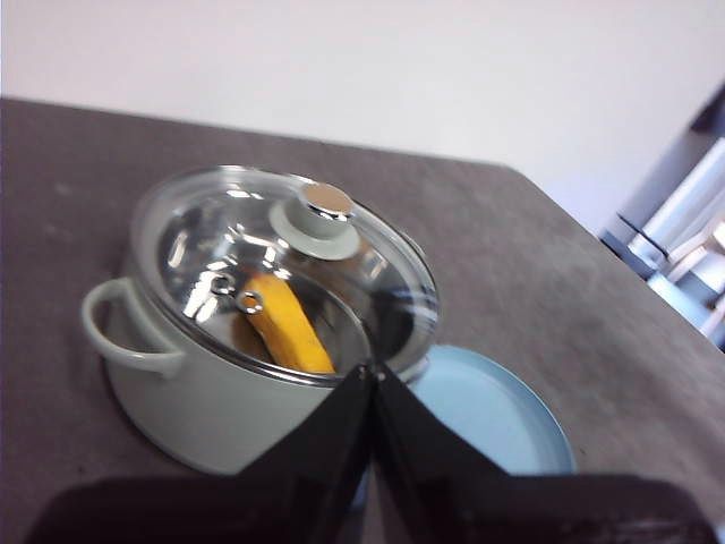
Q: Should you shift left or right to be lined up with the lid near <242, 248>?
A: Left for the lid near <242, 248>.
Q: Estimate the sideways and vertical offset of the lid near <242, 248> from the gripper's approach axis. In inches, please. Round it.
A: Go 5in left and 3in down.
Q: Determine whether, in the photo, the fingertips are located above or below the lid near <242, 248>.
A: The fingertips appear below the lid near <242, 248> in the photo.
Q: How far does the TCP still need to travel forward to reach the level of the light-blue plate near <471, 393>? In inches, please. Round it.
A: 14in more.
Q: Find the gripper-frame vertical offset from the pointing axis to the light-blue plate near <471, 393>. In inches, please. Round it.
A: Shift 9in down.
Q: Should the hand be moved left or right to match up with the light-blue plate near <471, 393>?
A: Right, as far as I can tell.
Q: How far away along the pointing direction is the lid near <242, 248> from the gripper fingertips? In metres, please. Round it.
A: About 0.32m, forward only.
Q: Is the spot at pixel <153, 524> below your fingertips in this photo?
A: Yes.
